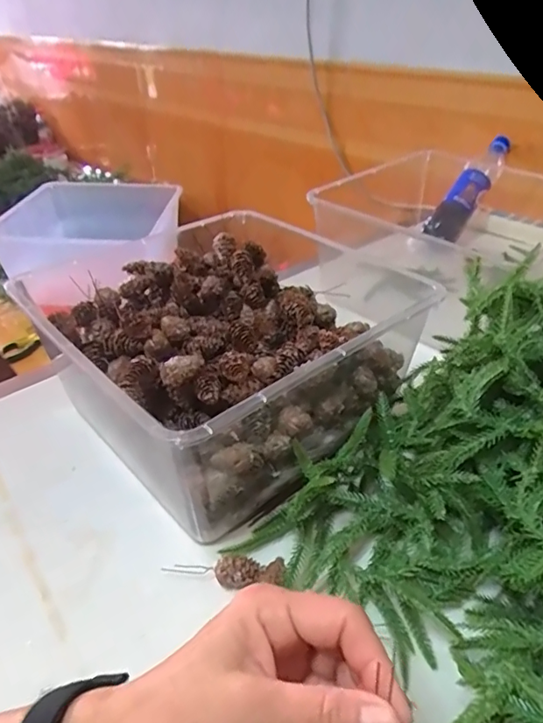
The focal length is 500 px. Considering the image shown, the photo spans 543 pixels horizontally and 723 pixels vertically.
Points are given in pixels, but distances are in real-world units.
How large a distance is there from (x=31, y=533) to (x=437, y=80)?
45.99 inches

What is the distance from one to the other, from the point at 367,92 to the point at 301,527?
1.04 m

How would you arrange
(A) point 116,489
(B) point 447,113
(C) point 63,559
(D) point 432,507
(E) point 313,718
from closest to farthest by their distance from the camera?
(E) point 313,718, (D) point 432,507, (C) point 63,559, (A) point 116,489, (B) point 447,113

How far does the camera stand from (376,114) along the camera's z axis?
1137 millimetres

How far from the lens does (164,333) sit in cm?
46.0

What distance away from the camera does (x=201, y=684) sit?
0.21 m

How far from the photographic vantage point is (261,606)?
9.01 inches

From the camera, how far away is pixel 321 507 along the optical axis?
42.7cm

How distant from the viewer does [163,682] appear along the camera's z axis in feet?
0.70

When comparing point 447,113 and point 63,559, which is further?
point 447,113

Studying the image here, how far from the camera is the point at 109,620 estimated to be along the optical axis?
1.168 feet

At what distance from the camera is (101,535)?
40.4 cm

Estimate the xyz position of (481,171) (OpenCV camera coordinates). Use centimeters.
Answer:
(36.1, -32.7, 86.6)

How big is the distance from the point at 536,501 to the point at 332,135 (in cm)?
103.1

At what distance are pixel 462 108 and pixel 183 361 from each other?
3.356ft

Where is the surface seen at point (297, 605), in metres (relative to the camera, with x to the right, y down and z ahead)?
(0.012, 0.111, 0.228)

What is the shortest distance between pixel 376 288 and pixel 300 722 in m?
0.62

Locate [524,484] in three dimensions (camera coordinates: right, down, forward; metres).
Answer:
(0.172, 0.084, 0.342)

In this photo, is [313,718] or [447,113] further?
[447,113]

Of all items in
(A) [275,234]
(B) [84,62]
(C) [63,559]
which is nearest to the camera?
(C) [63,559]

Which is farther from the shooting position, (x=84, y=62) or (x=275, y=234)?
(x=84, y=62)

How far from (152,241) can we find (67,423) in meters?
0.57

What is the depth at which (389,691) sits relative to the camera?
0.665 feet
